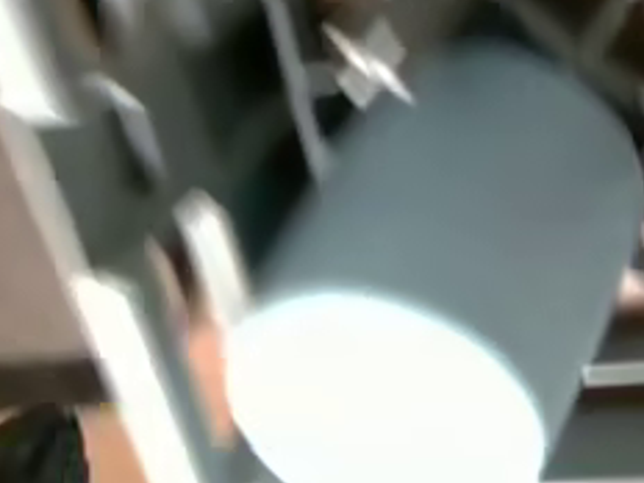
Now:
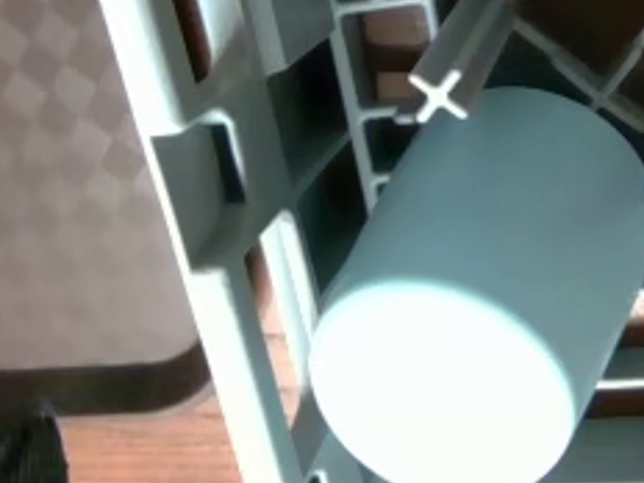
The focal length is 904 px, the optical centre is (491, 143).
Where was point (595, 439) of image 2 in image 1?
[577, 436]
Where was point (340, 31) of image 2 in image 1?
out of view
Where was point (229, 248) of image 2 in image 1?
[132, 247]
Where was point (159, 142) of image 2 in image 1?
[42, 131]
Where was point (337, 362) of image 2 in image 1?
[263, 382]
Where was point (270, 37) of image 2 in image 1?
out of view
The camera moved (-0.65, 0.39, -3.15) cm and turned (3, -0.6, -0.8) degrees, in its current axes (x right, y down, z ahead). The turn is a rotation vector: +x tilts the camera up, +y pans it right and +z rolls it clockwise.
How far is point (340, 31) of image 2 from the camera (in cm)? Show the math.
Match in image 1: out of view, so can't triangulate
Depth ≈ 24.9 cm
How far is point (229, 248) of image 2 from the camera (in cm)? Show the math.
Match in image 1: (132, 247)
Lens distortion: small
Without the rotation = (132, 247) rotated by (-3, 0.6, 0.8) degrees = (139, 290)
Shift in x = 139 - 229 = -90 px
Pixels from centre = 139 - 491 = -352 px
Depth = (focal length * move right - pixels from centre * move ahead) / shift = (904 * (-0.65) - (-352) * (-3.15)) / (-90) = (-587.6 - 1108.8) / (-90) = -1696.4 / (-90) = 18.8 cm
